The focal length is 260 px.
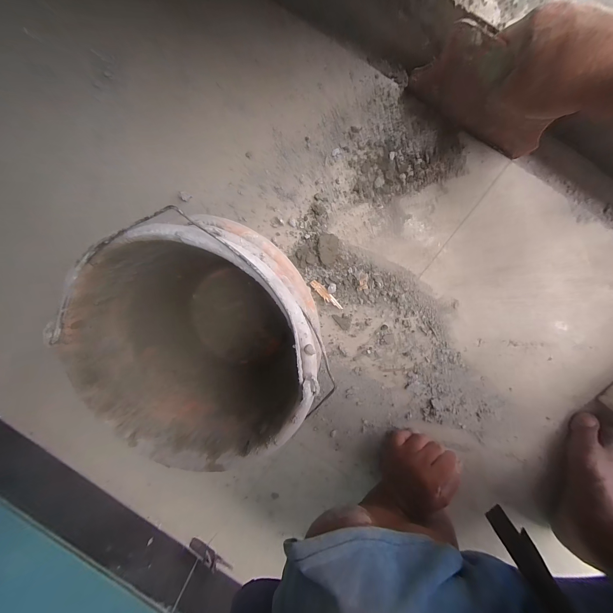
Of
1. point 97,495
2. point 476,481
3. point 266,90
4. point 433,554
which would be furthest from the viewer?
point 97,495

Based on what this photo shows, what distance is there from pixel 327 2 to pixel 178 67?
0.228 metres

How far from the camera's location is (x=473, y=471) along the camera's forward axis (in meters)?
0.457

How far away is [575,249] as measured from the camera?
35.9cm

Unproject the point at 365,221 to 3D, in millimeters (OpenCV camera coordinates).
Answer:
(87, -128, 390)

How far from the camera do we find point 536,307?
15.15 inches

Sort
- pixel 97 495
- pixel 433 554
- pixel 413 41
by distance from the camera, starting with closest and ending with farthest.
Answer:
1. pixel 433 554
2. pixel 413 41
3. pixel 97 495

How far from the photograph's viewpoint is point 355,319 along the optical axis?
426mm

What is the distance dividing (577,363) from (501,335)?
0.364 feet

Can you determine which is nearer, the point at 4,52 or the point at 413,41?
the point at 413,41

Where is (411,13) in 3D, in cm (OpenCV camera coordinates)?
(11.7, -32.4, 28.9)

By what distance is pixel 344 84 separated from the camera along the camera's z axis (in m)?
0.355

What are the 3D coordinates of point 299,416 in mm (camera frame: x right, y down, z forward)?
(-7, 101, 241)

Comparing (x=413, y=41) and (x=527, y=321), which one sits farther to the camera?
(x=527, y=321)

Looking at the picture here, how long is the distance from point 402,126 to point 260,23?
0.239 metres

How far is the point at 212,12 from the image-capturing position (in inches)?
14.55

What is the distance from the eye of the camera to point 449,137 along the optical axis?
0.347m

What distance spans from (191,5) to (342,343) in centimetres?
55.0

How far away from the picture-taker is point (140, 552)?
54.8cm

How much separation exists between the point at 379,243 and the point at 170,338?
33.0 cm

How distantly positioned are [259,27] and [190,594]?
1020 millimetres

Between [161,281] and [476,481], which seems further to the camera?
[476,481]

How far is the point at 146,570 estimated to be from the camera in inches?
21.29
